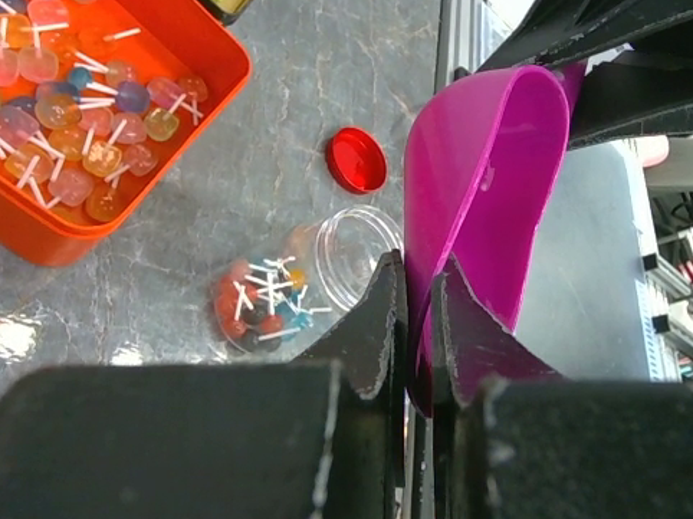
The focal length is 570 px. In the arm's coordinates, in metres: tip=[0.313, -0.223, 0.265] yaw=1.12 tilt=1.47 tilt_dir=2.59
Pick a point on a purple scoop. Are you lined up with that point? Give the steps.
Purple scoop: pixel (488, 140)
Spot straight below the gripper: (102, 403)
Offset right in the picture ≈ -0.003 m
Offset up in the picture ≈ 0.024 m
Picture right, in the arm's axes = (cos(yaw), sin(yaw)) = (cos(1.12), sin(1.12)) = (0.436, 0.900)
Picture up, in the arm's axes = (-sin(yaw), cos(yaw)) = (-0.900, 0.436)
Move = offset right × picture right + offset up × picture up = -0.003 × (0.436, 0.900) + 0.024 × (-0.900, 0.436) = (-0.023, 0.008) m
Target = tip + move = (0.313, -0.223) + (-0.023, 0.008) = (0.290, -0.215) m
Distance to move = √((-0.023)² + 0.008²) = 0.024 m
Lined up (within 0.02 m)? 0.024 ≥ 0.02, so no
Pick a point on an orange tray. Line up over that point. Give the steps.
Orange tray: pixel (181, 40)
Spot straight below the gripper: (102, 403)
Offset right in the picture ≈ -0.021 m (measured in the arm's xy plane; from this camera angle, the point appears right of the landing spot)
Offset up in the picture ≈ 0.246 m
Picture right, in the arm's axes = (cos(yaw), sin(yaw)) = (cos(1.12), sin(1.12)) = (0.436, 0.900)
Picture up, in the arm's axes = (-sin(yaw), cos(yaw)) = (-0.900, 0.436)
Move = offset right × picture right + offset up × picture up = -0.021 × (0.436, 0.900) + 0.246 × (-0.900, 0.436) = (-0.231, 0.088) m
Target = tip + move = (0.313, -0.223) + (-0.231, 0.088) = (0.082, -0.135) m
Distance to move = √((-0.231)² + 0.088²) = 0.247 m
Lined up to begin with (within 0.02 m)? 0.247 ≥ 0.02, so no
